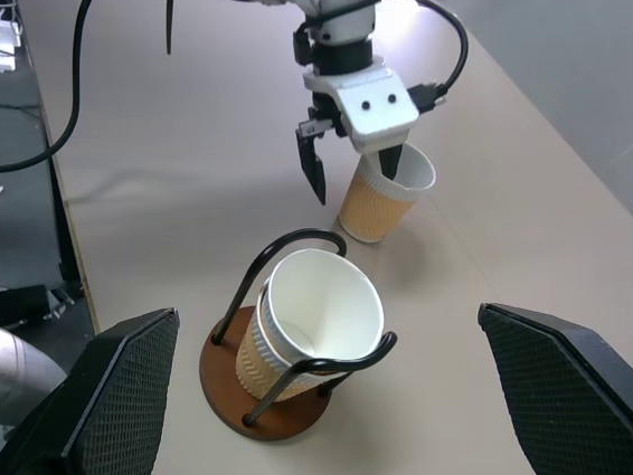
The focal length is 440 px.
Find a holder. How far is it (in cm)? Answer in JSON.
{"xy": [263, 419], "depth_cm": 31.6}
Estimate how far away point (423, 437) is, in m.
0.35
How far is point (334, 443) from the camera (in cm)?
33.0
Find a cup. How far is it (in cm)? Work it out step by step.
Pixel: (375, 203)
Opposite edges: (344, 230), (416, 149)
Size in the image = √((416 − 344)² + (230 − 149)²) = 108 px
Actual size ≈ 10.3 cm
Depth = focal length × actual size / size in the image = 440 × 10.3 / 108 = 42.0 cm
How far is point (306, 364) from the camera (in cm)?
23.4
